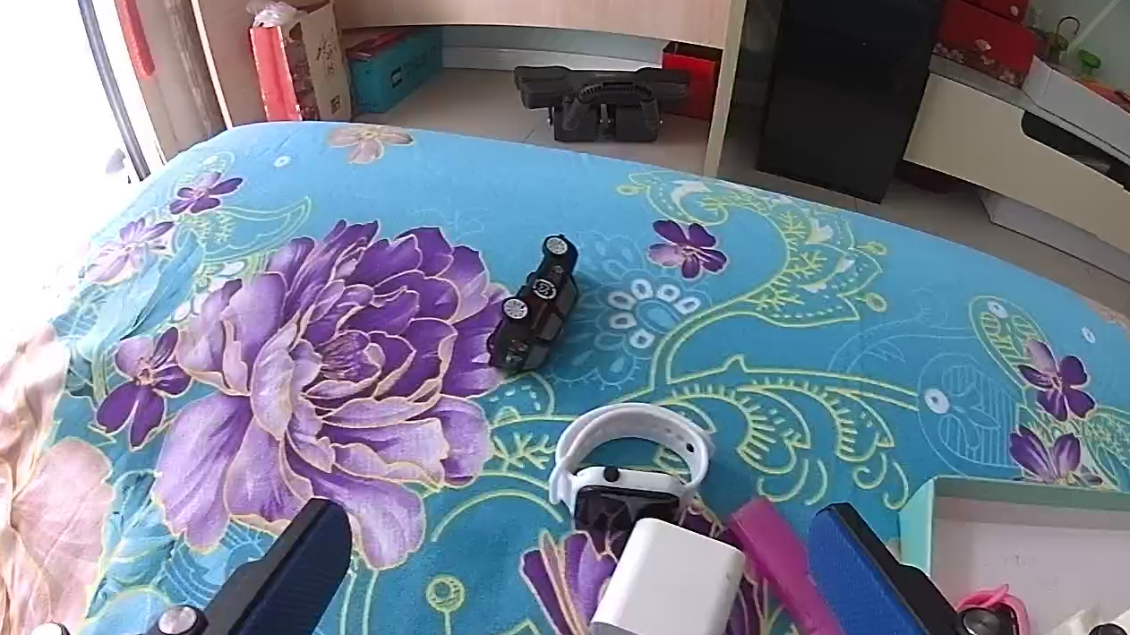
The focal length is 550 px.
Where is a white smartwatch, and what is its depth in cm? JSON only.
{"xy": [627, 420], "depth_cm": 22.0}
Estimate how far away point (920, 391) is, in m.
0.24
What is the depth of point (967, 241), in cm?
106.1
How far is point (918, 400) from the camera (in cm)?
23.5
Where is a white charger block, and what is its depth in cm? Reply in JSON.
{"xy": [672, 589], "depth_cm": 16.4}
